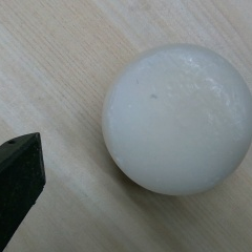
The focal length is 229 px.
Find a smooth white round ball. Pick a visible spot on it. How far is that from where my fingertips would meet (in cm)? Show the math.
Where the fingertips would meet: at (152, 139), depth ≈ 11.2 cm
Smooth white round ball: at (179, 118), depth ≈ 9.1 cm
Ahead = object depth - fingertip depth = 9.1 - 11.2 = -2.1 cm
Right of the fingertips ≈ 0.9 cm
Down from the fingertips ≈ -0.9 cm
Total distance = √(ahead² + right² + down²) = √((-2.1)² + 0.9² + (-0.9)²) = 2.5 cm
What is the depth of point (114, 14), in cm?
12.8
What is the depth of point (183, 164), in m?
0.09
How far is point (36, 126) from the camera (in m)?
0.13
